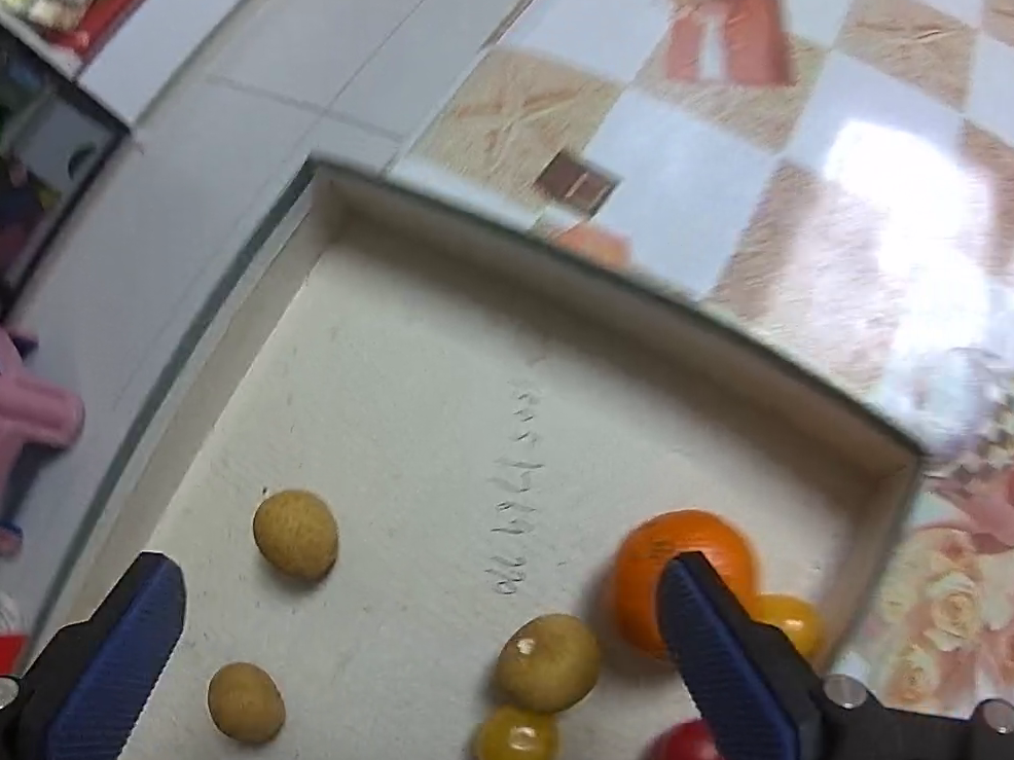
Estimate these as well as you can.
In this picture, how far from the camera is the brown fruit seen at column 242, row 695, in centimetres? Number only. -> 17.0
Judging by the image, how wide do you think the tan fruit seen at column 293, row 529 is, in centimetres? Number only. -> 2.5
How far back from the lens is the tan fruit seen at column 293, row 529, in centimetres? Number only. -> 17.7
